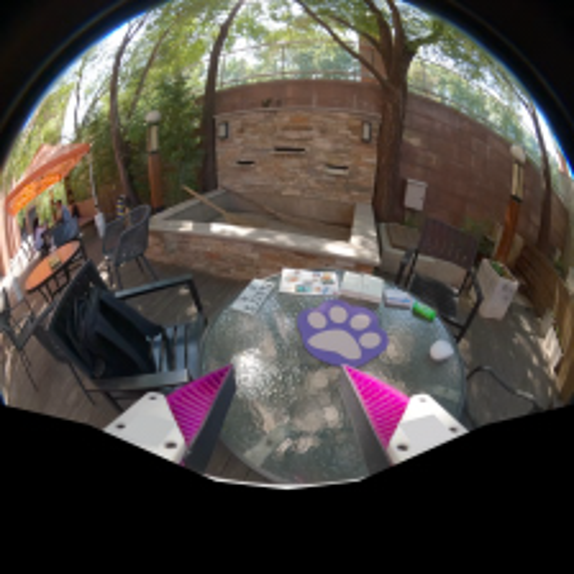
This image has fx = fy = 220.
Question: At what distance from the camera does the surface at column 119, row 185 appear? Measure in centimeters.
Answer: 327.0 cm.

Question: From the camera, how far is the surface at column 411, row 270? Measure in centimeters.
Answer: 157.7 cm.

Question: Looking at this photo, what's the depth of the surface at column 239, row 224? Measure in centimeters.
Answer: 321.4 cm.

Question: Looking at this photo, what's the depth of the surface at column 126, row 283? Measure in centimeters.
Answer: 205.6 cm.

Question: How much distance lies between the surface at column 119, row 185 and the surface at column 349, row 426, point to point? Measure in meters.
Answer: 5.211 m.

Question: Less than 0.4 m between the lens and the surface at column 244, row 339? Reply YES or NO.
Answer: NO.

